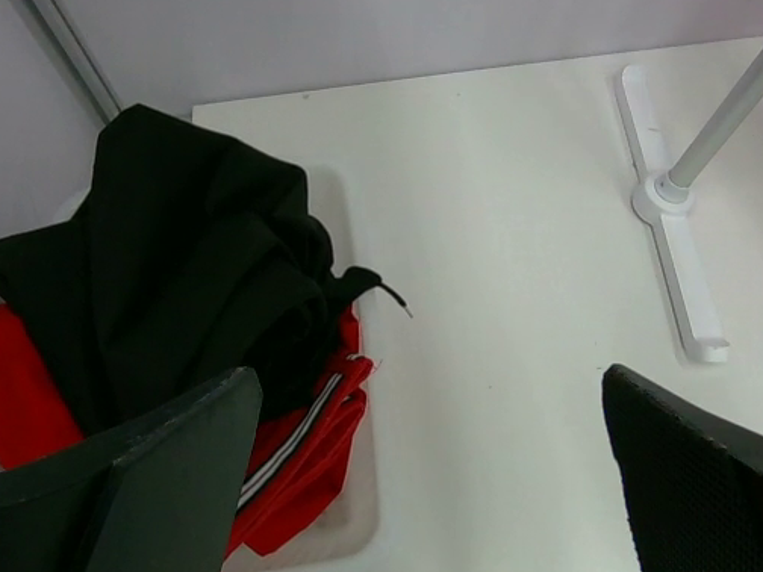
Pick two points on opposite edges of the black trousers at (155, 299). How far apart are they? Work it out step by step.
Physical size: about 21.7 cm
Edges: (51, 373), (306, 193)
Size in pixels = sqrt((306 - 51)^2 + (373 - 193)^2) = 312 px
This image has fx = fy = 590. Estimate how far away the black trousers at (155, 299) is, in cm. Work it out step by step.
Depth = focal length * physical size / size in pixels = 590 * 21.7 / 312 = 41.0 cm
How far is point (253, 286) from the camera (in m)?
0.35
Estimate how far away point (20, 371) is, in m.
0.38
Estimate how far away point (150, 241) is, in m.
0.37
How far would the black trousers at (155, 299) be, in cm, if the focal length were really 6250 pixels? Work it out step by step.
Depth = focal length * physical size / size in pixels = 6250 * 21.7 / 312 = 434.7 cm
